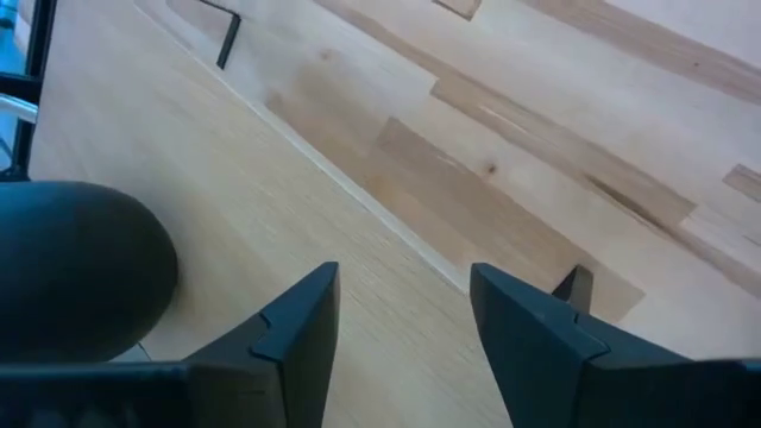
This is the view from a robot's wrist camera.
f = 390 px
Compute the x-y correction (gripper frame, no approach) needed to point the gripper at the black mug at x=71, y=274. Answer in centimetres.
Left by 15.0 cm / down by 3.1 cm

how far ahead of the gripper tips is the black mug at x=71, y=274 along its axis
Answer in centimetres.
5.7 cm

